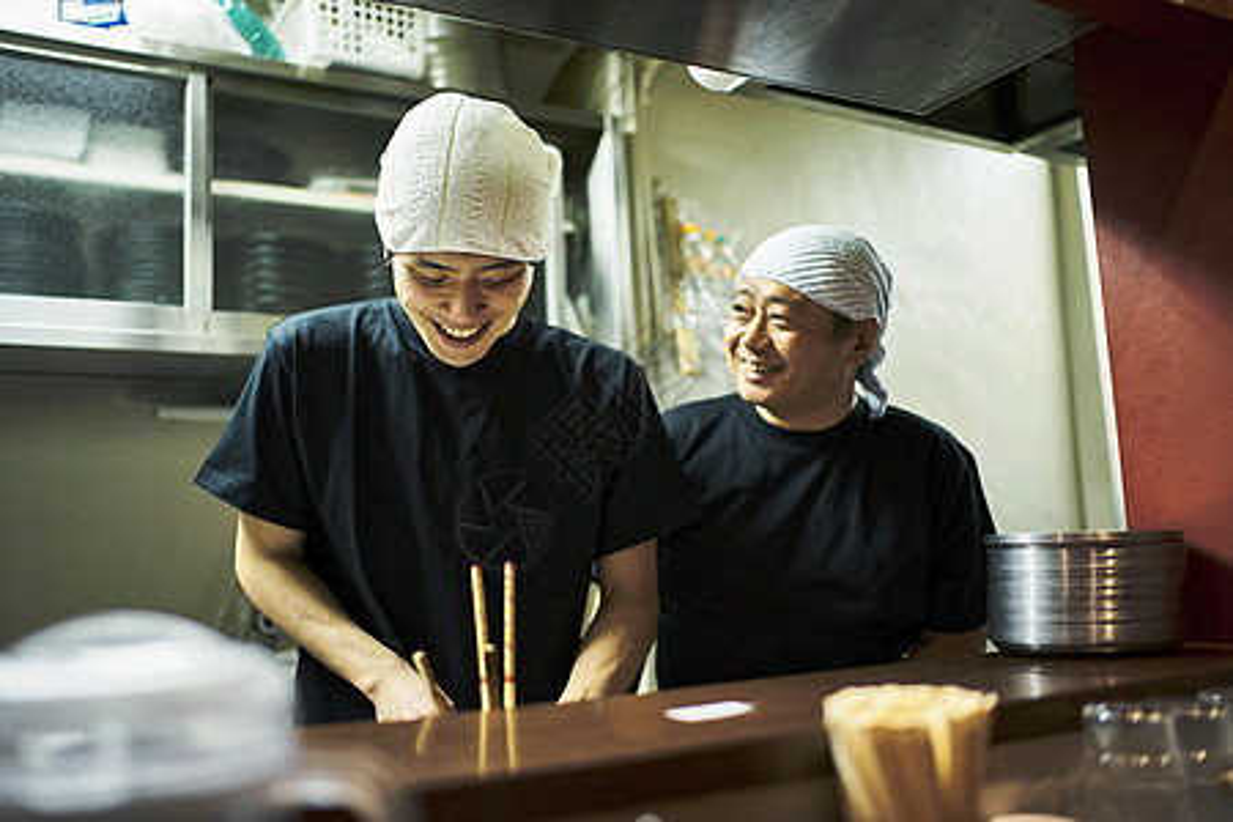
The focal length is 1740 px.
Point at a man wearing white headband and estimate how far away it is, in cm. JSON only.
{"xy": [450, 450], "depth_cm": 201.2}
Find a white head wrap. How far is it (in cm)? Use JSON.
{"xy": [831, 283], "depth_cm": 229.0}
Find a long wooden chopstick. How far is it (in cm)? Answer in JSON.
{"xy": [480, 637], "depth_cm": 178.0}
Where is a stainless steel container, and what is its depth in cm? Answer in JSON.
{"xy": [1086, 593], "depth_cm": 187.3}
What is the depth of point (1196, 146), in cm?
203.7
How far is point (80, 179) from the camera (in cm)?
266.4
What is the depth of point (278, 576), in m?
1.923
